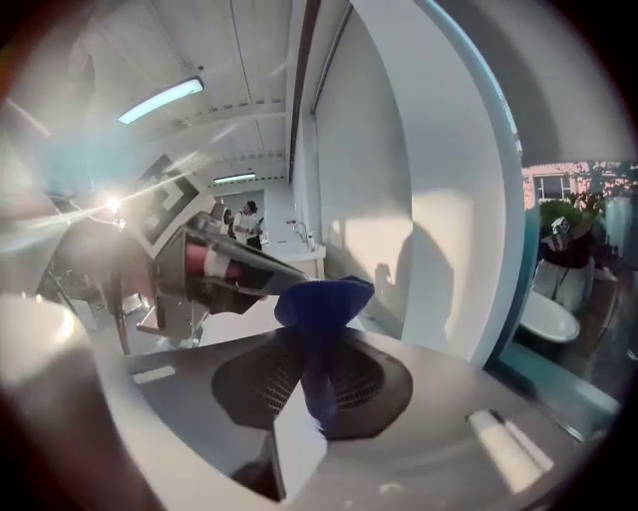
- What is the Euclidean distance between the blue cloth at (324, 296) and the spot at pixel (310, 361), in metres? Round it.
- roughly 0.05 metres
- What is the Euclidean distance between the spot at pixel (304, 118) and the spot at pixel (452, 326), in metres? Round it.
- roughly 2.12 metres
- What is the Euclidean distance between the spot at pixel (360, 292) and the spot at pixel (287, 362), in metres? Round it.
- roughly 0.07 metres
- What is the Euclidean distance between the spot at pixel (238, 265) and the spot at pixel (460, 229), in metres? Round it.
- roughly 0.34 metres
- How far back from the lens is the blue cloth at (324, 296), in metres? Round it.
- roughly 0.10 metres
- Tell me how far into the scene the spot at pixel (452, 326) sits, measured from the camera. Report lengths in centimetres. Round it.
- roughly 23 centimetres
